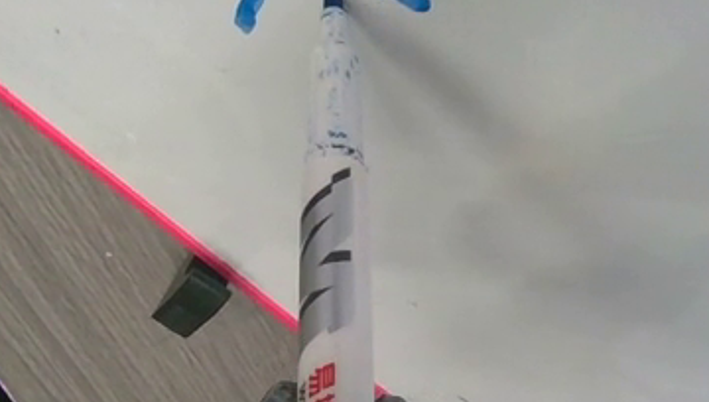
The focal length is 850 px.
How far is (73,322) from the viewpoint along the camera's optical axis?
279 millimetres

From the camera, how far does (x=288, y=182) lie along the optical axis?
0.669ft

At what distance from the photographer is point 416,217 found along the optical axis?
0.186m

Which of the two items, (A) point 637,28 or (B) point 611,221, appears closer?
(A) point 637,28

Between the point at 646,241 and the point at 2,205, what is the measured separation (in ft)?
0.651

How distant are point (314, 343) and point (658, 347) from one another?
9.5 cm

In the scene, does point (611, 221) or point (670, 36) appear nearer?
point (670, 36)

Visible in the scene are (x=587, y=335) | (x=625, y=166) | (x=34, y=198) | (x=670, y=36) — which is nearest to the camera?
(x=670, y=36)

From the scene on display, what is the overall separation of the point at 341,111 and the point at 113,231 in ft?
0.530

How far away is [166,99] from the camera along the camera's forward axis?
20.0 centimetres

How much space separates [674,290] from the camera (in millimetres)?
160

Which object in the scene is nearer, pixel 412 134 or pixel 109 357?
pixel 412 134

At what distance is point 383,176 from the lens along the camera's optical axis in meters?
0.180

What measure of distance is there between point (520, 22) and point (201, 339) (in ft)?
0.599

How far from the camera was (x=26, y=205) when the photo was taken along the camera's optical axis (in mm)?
268

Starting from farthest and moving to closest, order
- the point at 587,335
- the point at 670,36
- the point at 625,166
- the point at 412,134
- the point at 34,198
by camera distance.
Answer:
the point at 34,198, the point at 587,335, the point at 412,134, the point at 625,166, the point at 670,36

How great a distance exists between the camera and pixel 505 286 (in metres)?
0.188

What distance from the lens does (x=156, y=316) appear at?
25.4cm

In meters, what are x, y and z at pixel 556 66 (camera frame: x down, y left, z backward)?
(-0.021, -0.032, -0.136)

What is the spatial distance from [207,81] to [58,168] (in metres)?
0.100

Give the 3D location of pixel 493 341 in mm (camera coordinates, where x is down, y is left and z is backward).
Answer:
(35, -34, -209)

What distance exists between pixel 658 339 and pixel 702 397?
19mm

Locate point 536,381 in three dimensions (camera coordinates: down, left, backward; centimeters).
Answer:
(4.6, -4.6, -21.3)
